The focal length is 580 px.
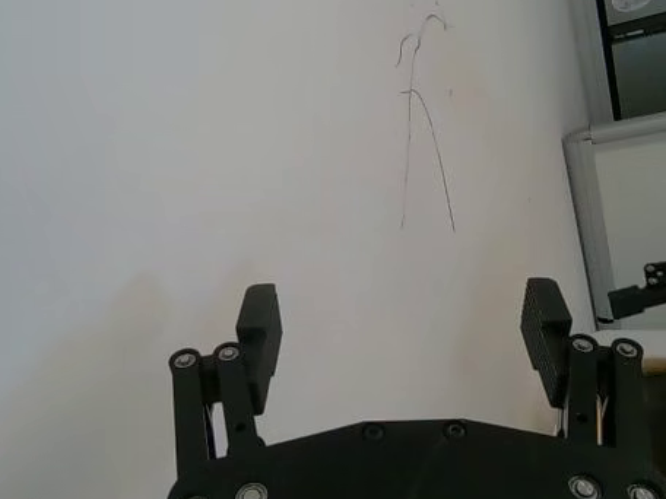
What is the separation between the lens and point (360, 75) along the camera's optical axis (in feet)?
1.015

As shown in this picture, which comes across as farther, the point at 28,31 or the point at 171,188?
the point at 171,188

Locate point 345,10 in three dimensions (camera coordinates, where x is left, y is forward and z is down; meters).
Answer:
(-0.007, 0.297, -0.124)

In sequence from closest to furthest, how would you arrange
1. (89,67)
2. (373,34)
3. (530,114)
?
(89,67) < (373,34) < (530,114)

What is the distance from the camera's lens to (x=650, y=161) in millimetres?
843

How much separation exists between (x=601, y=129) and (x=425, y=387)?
0.678 m

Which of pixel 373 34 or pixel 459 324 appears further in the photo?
pixel 459 324

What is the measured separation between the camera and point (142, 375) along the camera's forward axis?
7.20 inches

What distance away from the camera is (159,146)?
0.190m

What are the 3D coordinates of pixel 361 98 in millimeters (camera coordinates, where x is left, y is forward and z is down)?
(-16, 310, -82)

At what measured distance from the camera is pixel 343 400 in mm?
287

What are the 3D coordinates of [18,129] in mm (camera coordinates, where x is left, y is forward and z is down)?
(79, 150, -30)

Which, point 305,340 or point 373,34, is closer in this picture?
point 305,340

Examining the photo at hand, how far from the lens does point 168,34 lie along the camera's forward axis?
7.61 inches

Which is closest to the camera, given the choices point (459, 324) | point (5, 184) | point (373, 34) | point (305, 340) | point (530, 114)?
point (5, 184)

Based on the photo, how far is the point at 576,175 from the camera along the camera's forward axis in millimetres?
902

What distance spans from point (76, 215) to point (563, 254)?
0.759m

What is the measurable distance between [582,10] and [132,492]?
1105 mm

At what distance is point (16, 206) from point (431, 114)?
0.302 meters

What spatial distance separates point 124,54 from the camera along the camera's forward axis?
17.8 centimetres

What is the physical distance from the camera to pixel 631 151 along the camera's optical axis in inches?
33.54

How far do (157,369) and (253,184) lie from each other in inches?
3.21

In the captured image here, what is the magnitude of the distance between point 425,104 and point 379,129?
0.259ft
